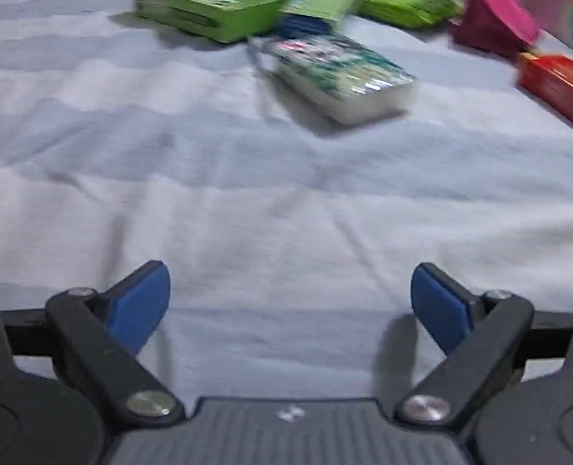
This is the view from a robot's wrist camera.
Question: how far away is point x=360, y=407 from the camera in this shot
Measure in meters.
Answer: 0.067

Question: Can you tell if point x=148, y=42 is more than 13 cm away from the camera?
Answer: yes

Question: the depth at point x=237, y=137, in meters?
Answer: 0.230

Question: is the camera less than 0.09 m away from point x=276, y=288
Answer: no

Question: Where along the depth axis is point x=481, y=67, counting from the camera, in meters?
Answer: 0.330

